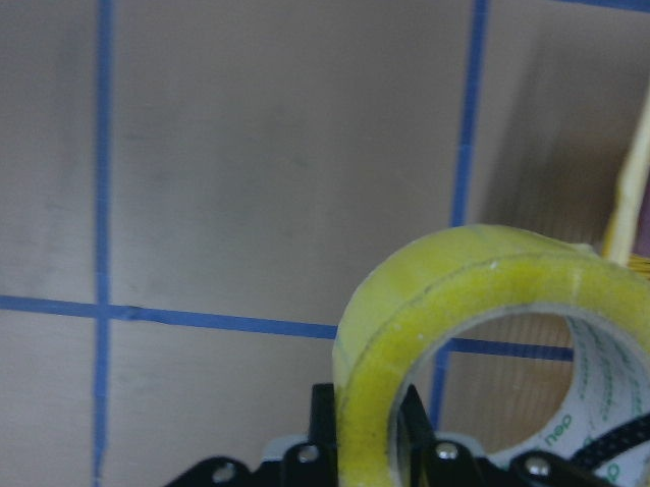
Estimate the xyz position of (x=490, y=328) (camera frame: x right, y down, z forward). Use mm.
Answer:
(118, 61, 336)

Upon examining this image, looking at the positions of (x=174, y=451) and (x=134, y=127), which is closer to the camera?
(x=134, y=127)

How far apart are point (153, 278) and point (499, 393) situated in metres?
0.260

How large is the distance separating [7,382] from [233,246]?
192mm

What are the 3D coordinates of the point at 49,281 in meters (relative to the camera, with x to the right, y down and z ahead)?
(-0.190, 0.026, 0.327)

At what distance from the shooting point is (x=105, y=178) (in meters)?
0.316

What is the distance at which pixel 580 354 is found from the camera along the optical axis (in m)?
0.191

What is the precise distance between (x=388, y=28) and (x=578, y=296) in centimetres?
23.5

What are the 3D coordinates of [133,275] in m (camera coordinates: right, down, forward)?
(-0.131, 0.022, 0.327)

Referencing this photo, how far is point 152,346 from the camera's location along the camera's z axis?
33.5 cm

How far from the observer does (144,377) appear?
1.109 ft

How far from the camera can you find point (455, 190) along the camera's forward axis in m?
0.321

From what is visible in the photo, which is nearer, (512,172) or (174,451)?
(512,172)

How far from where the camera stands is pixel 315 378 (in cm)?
34.0

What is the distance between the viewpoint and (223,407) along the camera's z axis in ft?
1.124

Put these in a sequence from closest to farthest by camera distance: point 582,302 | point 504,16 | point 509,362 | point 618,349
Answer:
point 582,302 < point 618,349 < point 504,16 < point 509,362

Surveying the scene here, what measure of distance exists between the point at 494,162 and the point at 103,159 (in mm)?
261

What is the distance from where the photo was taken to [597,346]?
17.3cm

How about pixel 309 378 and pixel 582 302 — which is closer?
pixel 582 302

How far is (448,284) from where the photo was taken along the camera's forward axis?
0.126m

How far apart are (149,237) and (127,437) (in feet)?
0.488

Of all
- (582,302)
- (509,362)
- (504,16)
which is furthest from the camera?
(509,362)

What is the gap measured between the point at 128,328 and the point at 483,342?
0.823 ft
